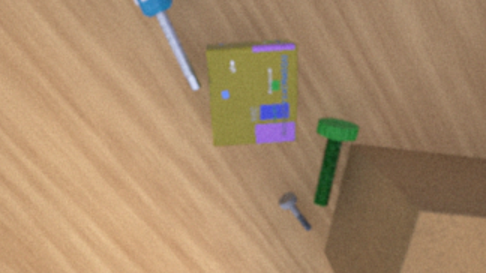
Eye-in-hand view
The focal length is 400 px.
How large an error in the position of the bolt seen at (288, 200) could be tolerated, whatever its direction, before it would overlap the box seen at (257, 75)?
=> ~0.053m
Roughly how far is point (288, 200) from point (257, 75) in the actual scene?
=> ~0.106m
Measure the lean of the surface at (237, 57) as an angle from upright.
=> ~89°
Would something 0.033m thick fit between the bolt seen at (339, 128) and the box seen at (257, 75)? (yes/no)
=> no
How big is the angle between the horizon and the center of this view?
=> ~71°
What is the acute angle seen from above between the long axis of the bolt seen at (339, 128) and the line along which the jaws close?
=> ~83°
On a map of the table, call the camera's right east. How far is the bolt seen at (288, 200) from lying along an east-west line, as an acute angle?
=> ~55°
